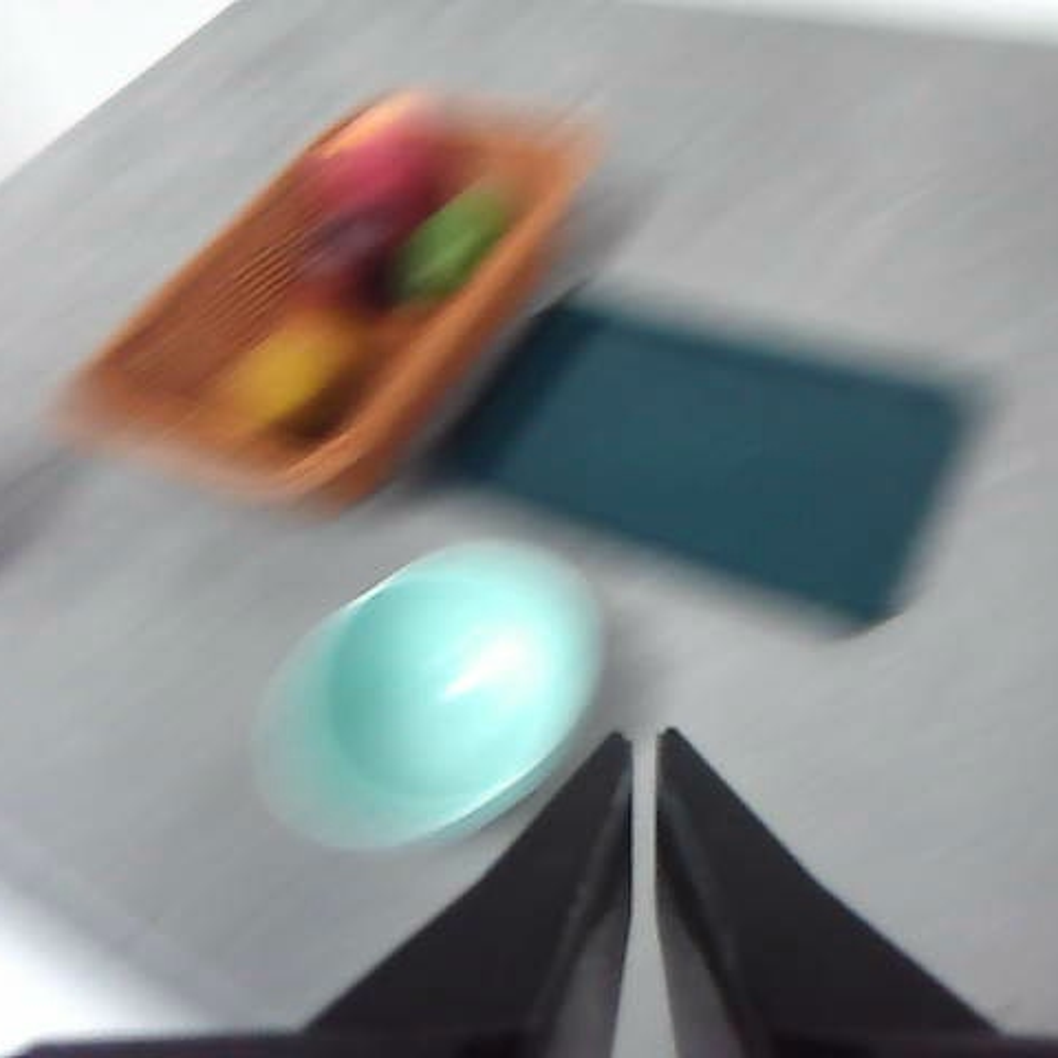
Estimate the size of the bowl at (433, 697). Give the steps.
Real size ~ 17.2 cm
Opposite edges: (276, 806), (595, 597)
Size in pixels = sqrt((595 - 276)**2 + (806 - 597)**2) = 381 px
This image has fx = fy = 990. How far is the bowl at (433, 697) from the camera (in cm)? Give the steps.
Depth = focal length * real size / size in pixels = 990 * 17.2 / 381 = 44.7 cm
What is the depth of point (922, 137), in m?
0.672
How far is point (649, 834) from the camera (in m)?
0.414
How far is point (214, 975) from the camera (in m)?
0.403
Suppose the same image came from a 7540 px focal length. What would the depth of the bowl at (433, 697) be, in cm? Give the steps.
Depth = focal length * real size / size in pixels = 7540 * 17.2 / 381 = 340.4 cm
